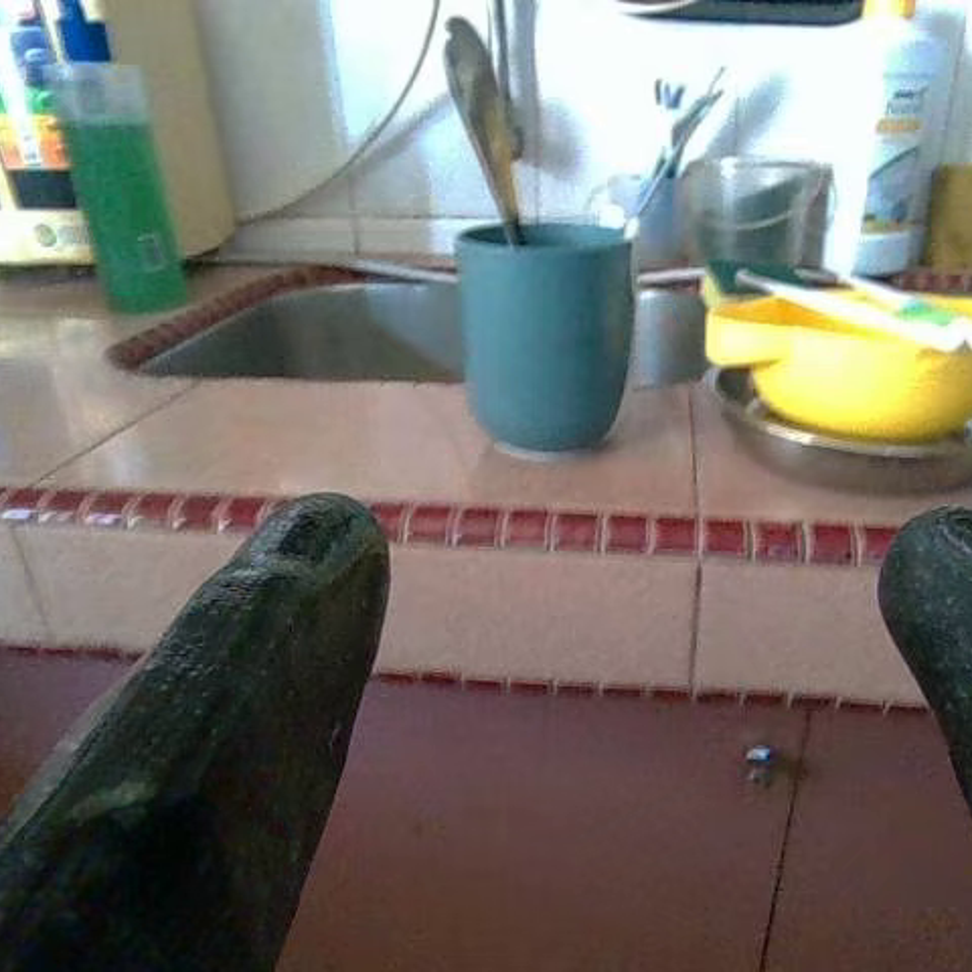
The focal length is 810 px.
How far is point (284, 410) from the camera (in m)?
0.43
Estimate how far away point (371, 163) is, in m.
0.79
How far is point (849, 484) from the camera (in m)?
0.33
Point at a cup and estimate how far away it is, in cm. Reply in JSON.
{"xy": [545, 304], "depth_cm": 32.7}
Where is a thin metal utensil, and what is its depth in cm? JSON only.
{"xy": [468, 71], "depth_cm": 26.4}
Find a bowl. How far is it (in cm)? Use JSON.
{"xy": [843, 379], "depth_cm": 32.0}
